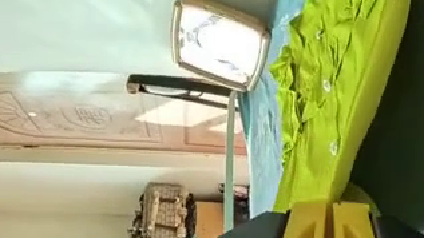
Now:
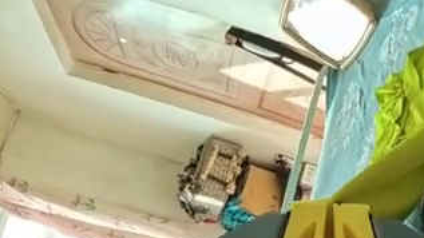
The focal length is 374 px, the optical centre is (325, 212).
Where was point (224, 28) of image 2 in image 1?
[124, 78]
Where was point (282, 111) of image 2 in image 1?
[210, 142]
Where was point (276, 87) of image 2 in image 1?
[196, 121]
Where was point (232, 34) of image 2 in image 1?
[133, 81]
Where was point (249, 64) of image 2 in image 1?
[161, 106]
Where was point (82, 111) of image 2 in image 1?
[18, 192]
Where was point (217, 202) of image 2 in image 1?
out of view
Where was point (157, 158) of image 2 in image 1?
[103, 218]
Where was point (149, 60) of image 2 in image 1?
[64, 127]
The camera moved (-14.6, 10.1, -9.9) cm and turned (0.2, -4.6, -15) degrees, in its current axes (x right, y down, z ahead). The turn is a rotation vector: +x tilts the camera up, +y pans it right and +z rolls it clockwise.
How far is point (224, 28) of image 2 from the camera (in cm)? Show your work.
Match in image 1: (124, 78)
Lens distortion: too large to triangulate
Estimated depth ~ 209.6 cm
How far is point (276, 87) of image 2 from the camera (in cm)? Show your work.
Match in image 1: (196, 121)
Lens distortion: too large to triangulate
Estimated depth ~ 263.5 cm
